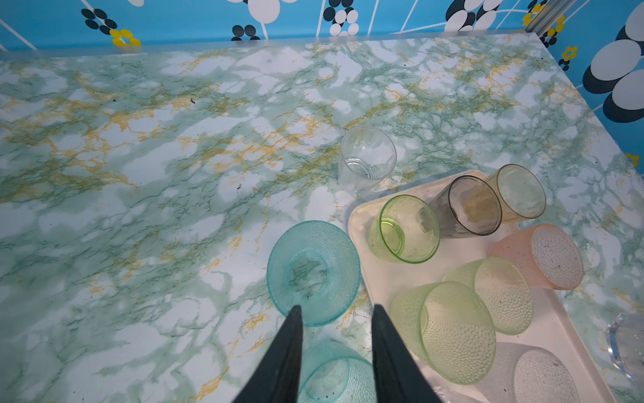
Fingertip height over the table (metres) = 0.210
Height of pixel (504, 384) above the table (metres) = 0.071
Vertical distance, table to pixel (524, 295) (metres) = 0.079
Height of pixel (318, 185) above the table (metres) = 0.000
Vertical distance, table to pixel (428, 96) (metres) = 0.000
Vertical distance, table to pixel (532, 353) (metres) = 0.081
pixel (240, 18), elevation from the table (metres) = 0.016
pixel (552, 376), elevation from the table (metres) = 0.079
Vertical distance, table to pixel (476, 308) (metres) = 0.101
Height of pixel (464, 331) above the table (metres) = 0.101
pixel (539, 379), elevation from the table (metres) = 0.079
